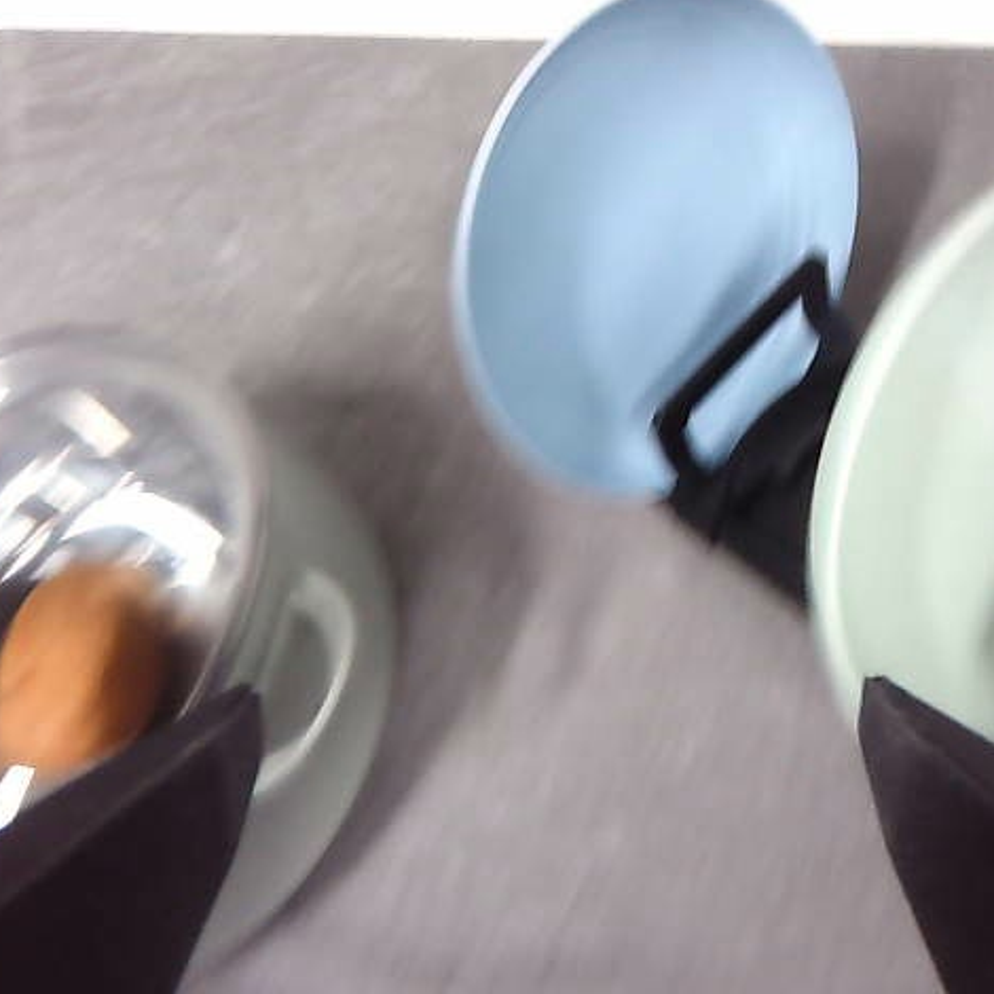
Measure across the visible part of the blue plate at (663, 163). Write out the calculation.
Actual span ≈ 19.5 cm
Opposite edges: (484, 409), (807, 33)
Apparent span = sqrt((807 - 484)^2 + (409 - 33)^2) = 496 px
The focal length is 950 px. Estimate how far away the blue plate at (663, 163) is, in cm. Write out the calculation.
Distance from the camera = focal length * actual span / apparent span = 950 * 19.5 / 496 = 37.3 cm
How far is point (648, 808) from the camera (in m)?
0.391
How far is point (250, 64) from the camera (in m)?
0.726
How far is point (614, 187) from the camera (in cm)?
38.9
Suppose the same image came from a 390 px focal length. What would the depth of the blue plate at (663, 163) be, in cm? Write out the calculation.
Distance from the camera = focal length * actual span / apparent span = 390 * 19.5 / 496 = 15.3 cm
